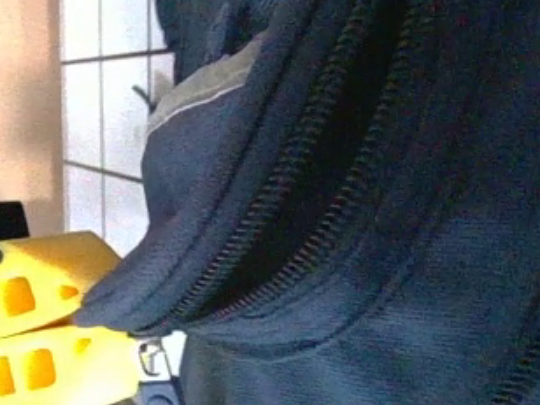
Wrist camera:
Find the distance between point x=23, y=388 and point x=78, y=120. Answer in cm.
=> About 51.5 cm
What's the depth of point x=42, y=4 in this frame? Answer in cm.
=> About 74.7 cm
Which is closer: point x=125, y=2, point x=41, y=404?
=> Point x=41, y=404
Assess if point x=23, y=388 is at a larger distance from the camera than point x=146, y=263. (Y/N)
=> Y
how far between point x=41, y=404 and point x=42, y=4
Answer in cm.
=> About 65.8 cm
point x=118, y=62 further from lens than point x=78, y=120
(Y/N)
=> N
